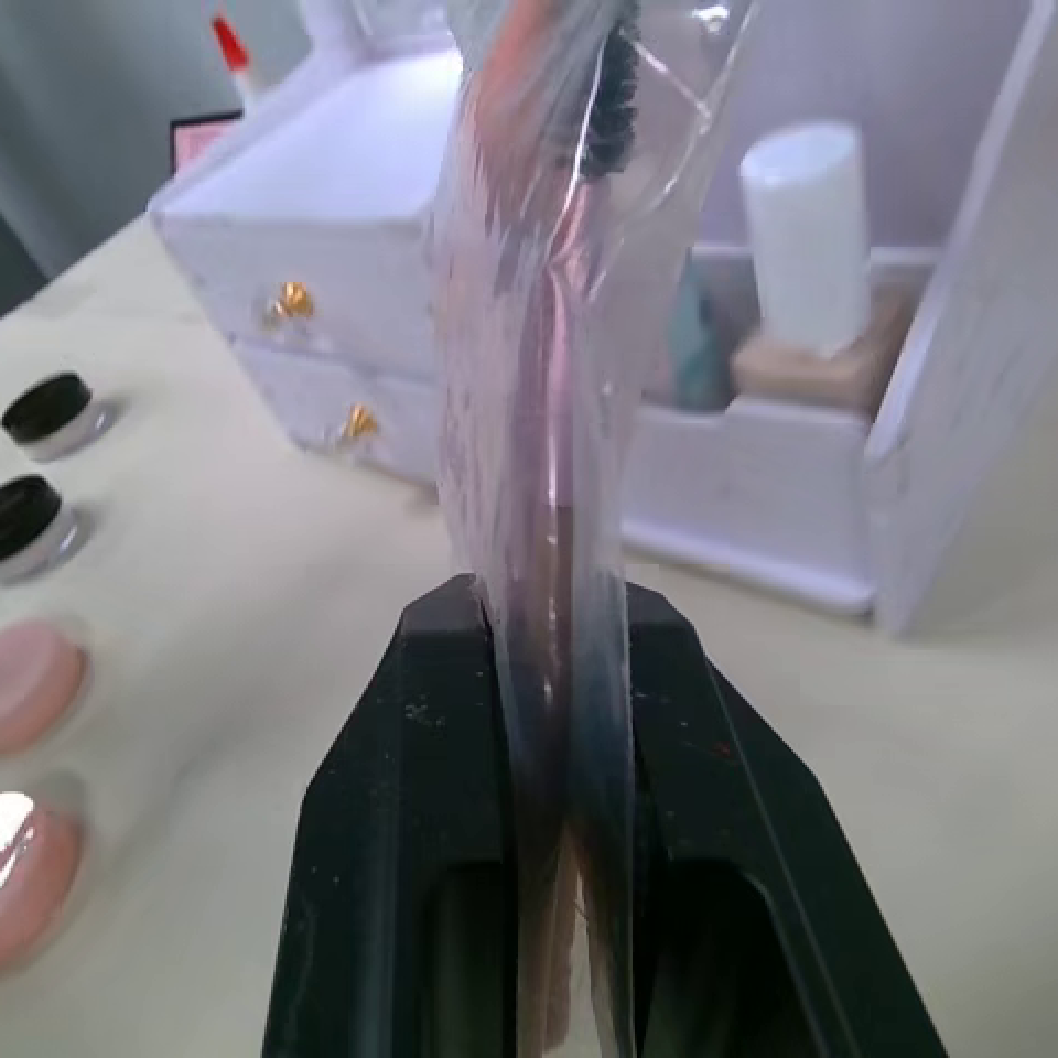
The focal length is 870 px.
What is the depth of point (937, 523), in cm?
23.3
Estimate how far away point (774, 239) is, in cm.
19.6
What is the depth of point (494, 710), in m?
0.067
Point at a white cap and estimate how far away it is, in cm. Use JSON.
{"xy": [803, 177], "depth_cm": 18.2}
